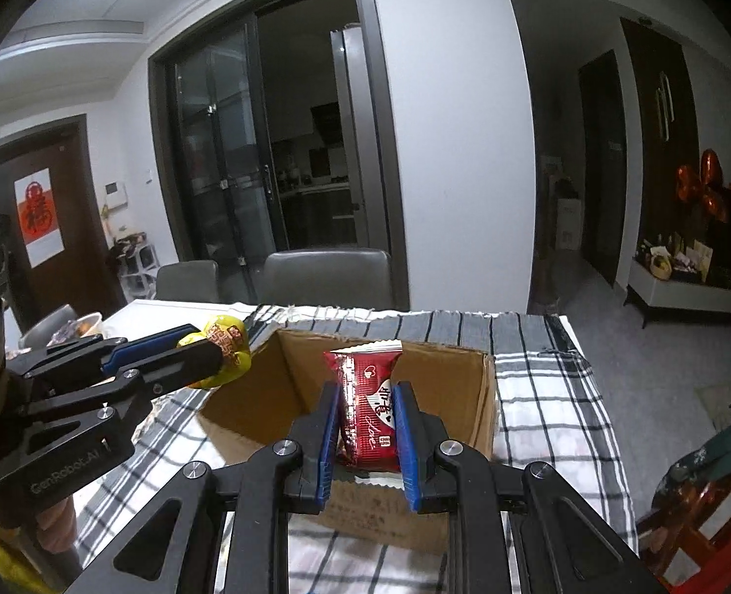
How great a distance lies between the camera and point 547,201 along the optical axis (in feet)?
9.298

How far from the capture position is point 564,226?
2.718m

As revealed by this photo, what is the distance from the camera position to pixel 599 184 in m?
2.153

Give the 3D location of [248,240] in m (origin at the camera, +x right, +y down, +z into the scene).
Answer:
(-0.732, -0.358, 1.774)

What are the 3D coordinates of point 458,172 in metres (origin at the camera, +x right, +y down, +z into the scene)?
(0.392, -0.531, 1.163)

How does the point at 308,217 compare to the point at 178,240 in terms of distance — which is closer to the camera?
the point at 178,240

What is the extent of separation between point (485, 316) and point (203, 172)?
1.854 metres

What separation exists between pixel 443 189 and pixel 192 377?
128.0 cm

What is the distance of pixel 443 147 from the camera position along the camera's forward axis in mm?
1132

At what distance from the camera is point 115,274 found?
1.764 metres

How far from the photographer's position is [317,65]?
110.25 inches

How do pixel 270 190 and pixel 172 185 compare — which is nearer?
pixel 270 190

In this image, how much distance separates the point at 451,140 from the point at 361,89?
53.7cm

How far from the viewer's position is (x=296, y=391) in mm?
371

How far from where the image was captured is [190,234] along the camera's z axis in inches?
73.93

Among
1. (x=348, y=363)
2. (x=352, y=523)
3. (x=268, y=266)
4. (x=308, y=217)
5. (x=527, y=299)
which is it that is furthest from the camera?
(x=308, y=217)

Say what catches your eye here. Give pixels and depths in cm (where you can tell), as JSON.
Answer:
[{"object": "red snack packet", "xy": [369, 408], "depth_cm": 10.9}, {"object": "checked tablecloth", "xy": [545, 402], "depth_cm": 35.9}, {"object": "open cardboard box", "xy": [479, 402]}, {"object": "yellow packet", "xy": [224, 342], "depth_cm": 13.9}]

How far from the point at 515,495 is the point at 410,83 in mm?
1371
